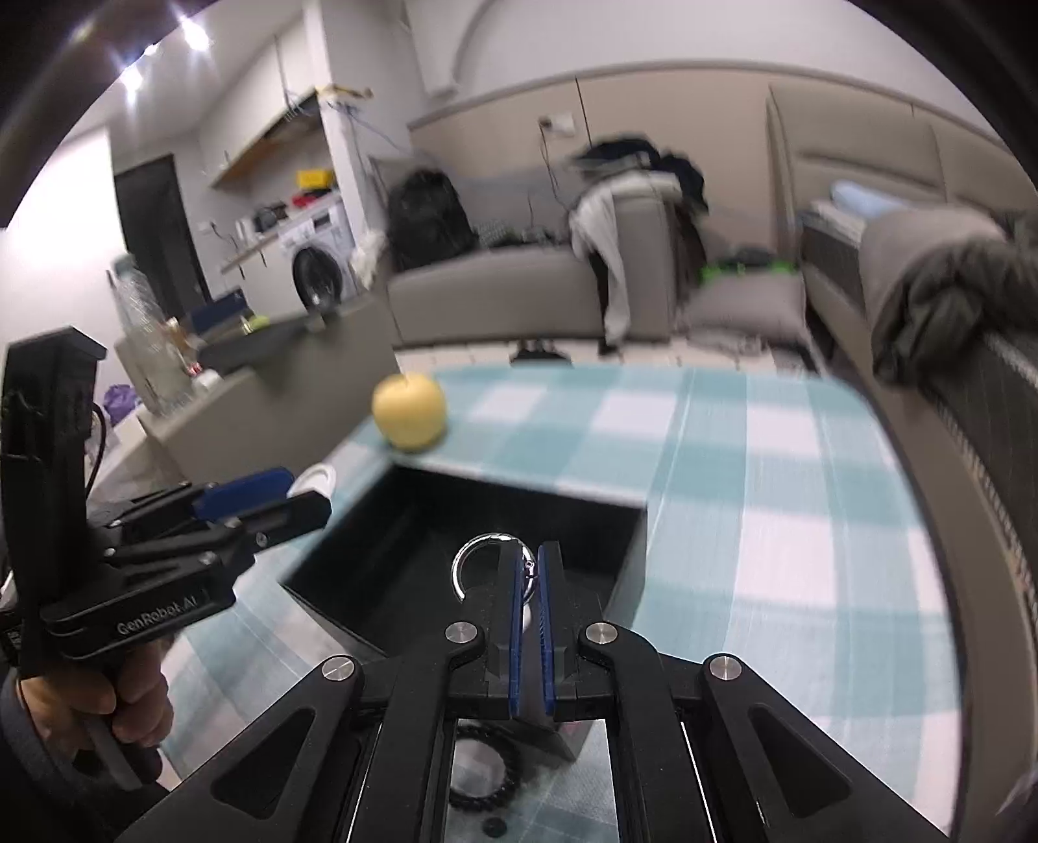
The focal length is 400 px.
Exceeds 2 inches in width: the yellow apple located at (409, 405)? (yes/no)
yes
